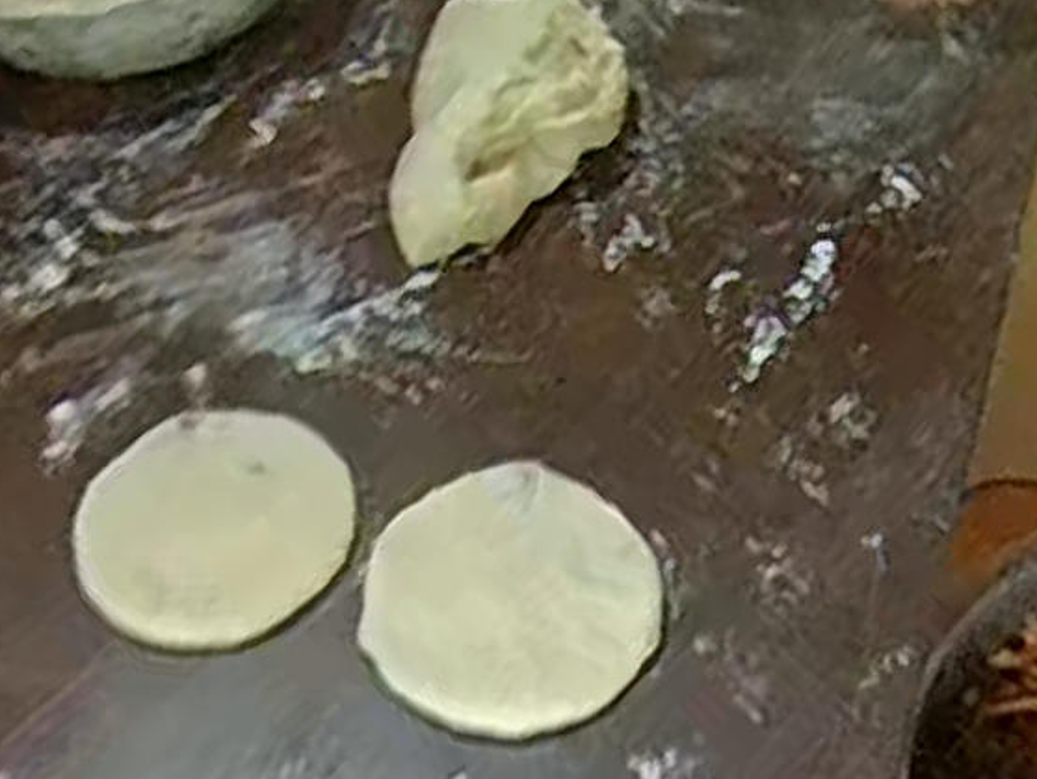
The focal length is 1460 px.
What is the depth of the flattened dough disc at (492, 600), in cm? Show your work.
Endpoints: (360, 604), (664, 604)
True size ≈ 10.3 cm
Apparent size = 664 - 360 = 304 px
Distance = focal length × true size / apparent size = 1460 × 10.3 / 304 = 49.5 cm
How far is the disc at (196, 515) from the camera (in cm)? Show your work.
Endpoints: (70, 530), (356, 530)
True size ≈ 10.4 cm
Apparent size = 356 - 70 = 286 px
Distance = focal length × true size / apparent size = 1460 × 10.4 / 286 = 53.1 cm
